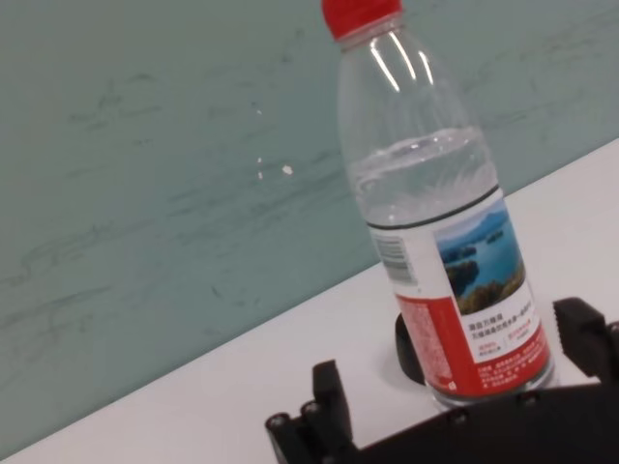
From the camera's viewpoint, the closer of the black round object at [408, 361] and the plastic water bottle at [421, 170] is the plastic water bottle.
